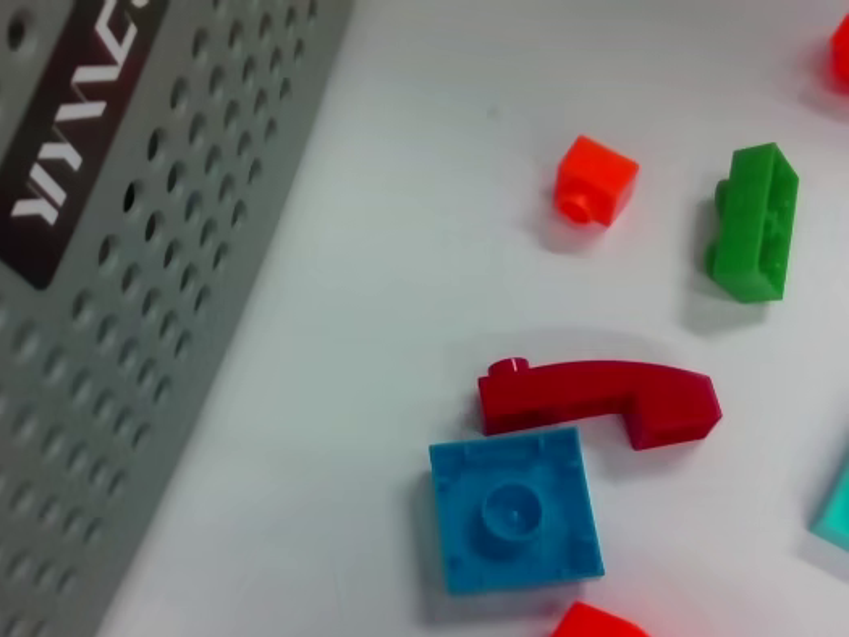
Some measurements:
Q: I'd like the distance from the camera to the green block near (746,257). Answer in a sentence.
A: Seen from the camera, the green block near (746,257) lies at a depth of 22 centimeters.
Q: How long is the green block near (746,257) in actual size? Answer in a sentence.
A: Measured along its longest side, the green block near (746,257) is about 4 centimeters.
